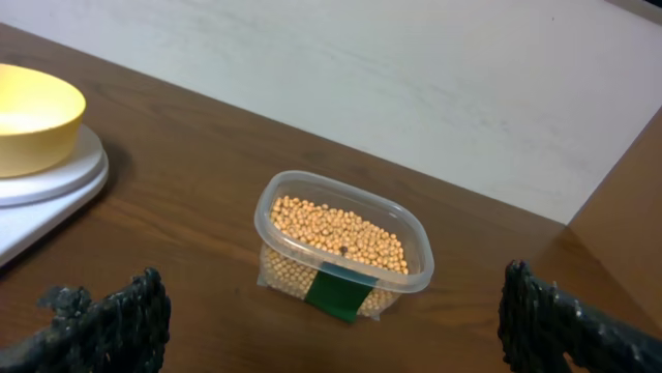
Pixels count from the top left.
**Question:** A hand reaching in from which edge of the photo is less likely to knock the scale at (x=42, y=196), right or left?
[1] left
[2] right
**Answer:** [2] right

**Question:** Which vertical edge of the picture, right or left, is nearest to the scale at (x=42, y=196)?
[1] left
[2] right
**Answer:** [1] left

